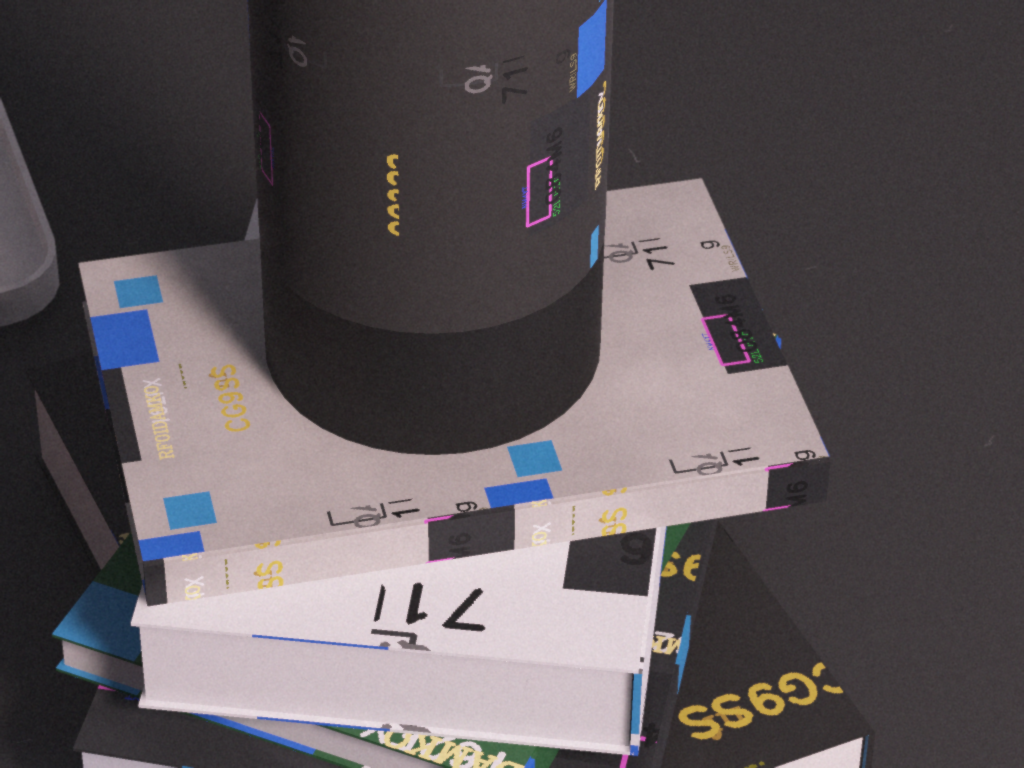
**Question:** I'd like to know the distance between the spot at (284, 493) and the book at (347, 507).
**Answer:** 1.7 cm.

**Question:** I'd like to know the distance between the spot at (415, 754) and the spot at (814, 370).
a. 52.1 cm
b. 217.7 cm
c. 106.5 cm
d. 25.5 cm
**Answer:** d. 25.5 cm

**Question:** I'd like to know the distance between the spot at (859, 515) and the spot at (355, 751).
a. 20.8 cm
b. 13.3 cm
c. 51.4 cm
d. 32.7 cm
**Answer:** a. 20.8 cm

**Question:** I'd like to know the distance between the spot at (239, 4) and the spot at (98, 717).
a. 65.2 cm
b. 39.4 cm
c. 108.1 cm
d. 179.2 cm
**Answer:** b. 39.4 cm

